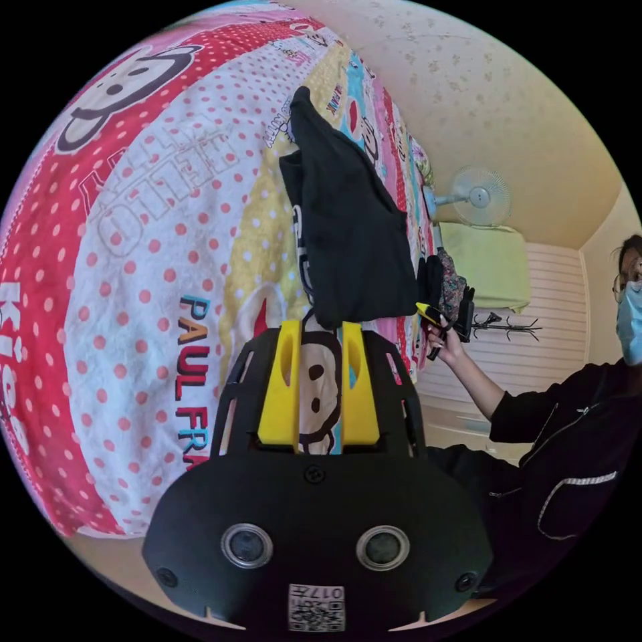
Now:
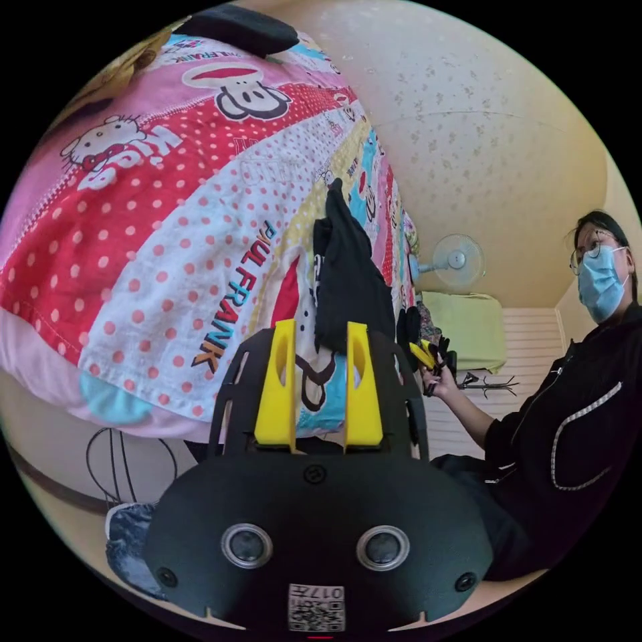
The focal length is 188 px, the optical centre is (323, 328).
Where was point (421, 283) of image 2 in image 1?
[439, 215]
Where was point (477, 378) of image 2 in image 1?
[500, 318]
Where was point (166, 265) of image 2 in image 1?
[117, 471]
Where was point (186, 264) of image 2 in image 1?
[129, 460]
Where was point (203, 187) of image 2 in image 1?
[69, 336]
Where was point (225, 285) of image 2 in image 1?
[178, 440]
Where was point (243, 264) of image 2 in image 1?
[182, 399]
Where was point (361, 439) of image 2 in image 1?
on the gripper
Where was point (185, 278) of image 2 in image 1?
[140, 471]
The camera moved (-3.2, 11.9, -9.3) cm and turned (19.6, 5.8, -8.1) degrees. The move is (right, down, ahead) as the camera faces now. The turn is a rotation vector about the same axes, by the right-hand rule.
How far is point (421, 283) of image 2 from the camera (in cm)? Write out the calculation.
Same point in image 1: (439, 215)
Lens distortion: too large to triangulate
Estimated depth ≈ 213.8 cm
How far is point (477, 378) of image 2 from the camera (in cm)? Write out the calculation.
Same point in image 1: (500, 318)
Lens distortion: too large to triangulate
Estimated depth ≈ 171.0 cm
